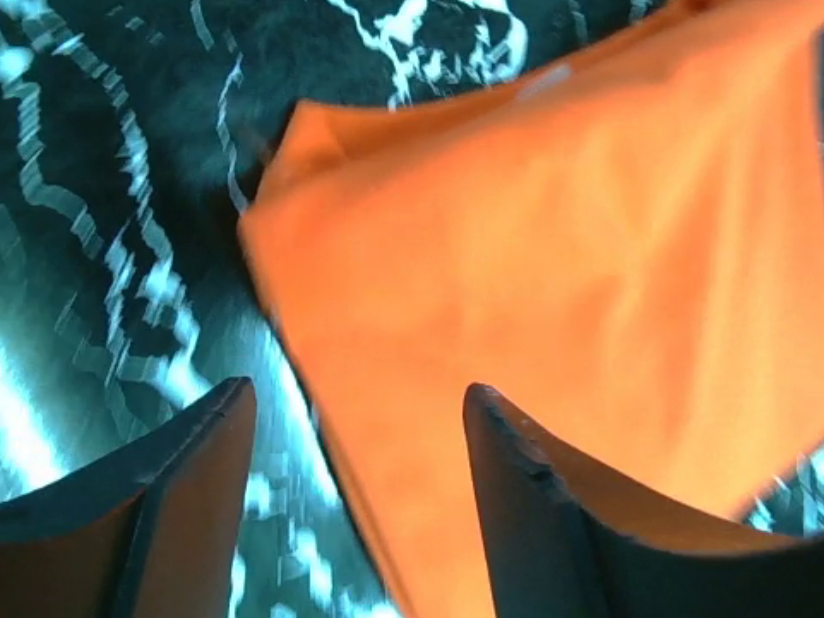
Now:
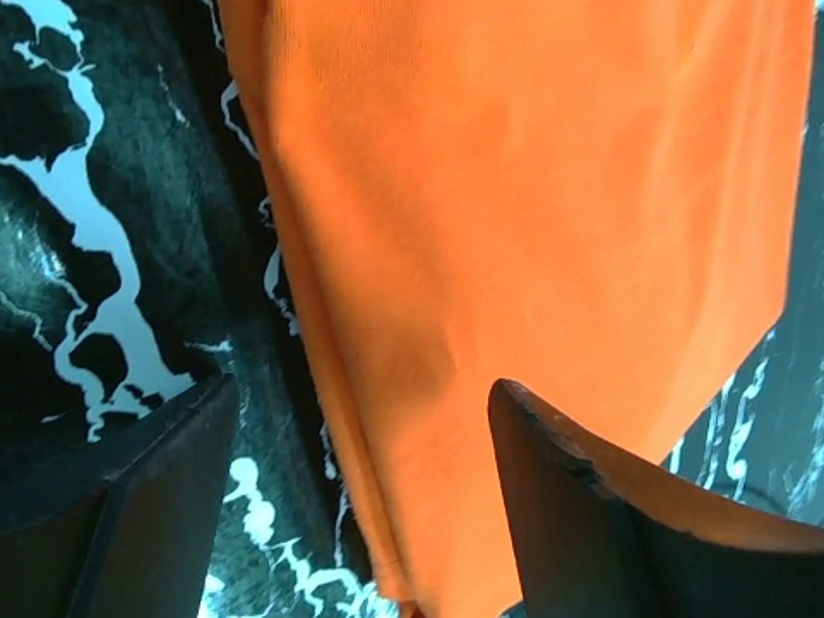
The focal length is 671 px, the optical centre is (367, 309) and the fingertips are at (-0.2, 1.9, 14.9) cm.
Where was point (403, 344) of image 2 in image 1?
[398, 463]
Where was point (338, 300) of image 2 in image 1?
[343, 441]
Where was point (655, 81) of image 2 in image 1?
[608, 260]
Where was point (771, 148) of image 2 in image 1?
[787, 276]
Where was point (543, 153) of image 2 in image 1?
[498, 330]
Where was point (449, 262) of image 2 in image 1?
[425, 415]
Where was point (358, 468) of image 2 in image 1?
[376, 543]
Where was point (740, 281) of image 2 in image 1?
[759, 399]
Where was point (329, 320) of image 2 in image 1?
[342, 453]
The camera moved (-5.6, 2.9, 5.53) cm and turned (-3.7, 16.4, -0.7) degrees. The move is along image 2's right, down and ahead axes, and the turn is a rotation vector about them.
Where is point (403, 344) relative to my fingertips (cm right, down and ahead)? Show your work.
In image 1: (398, 463)
Lens distortion: small
Without the rotation = (398, 463) rotated by (3.7, -16.4, 0.7) degrees = (202, 421)
Shift in x = 202 - 403 = -201 px
Pixels from centre = 202 - 367 = -165 px
Depth = (focal length × move right - pixels from centre × move ahead) / shift = (671 × (-5.6) - (-165) × 5.53) / (-201) = (-3757.6 - (-912.45)) / (-201) = -2845.15 / (-201) = 14.2 cm
Right of the camera = (x - centre x) × depth / focal length = (403 - 367) × 14.2 / 671 = 0.8 cm
Down from the camera = (y - centre y) × depth / focal length = (344 - 309) × 14.2 / 671 = 0.7 cm
From the fingertips = (right, down, depth) - fingertips = (0.8, 0.7, 14.2) - (-0.2, 1.9, 14.9) = (1.0, -1.2, -0.7) cm
Would the fingertips close on that exact spot? maybe
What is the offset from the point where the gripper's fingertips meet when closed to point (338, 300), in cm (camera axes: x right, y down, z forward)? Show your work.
In image 1: (343, 441)
Lens distortion: small
Without the rotation = (343, 441) rotated by (3.7, -16.4, 0.7) degrees = (143, 400)
Shift in x = 143 - 338 = -195 px
Pixels from centre = 143 - 367 = -224 px
Depth = (focal length × move right - pixels from centre × move ahead) / shift = (671 × (-5.6) - (-224) × 5.53) / (-195) = (-3757.6 - (-1238.72)) / (-195) = -2518.88 / (-195) = 12.9 cm
Right of the camera = (x - centre x) × depth / focal length = (338 - 367) × 12.9 / 671 = -0.6 cm
Down from the camera = (y - centre y) × depth / focal length = (300 - 309) × 12.9 / 671 = -0.2 cm
From the fingertips = (right, down, depth) - fingertips = (-0.6, -0.2, 12.9) - (-0.2, 1.9, 14.9) = (-0.4, -2.1, -2.0) cm
Would the fingertips close on that exact spot? no
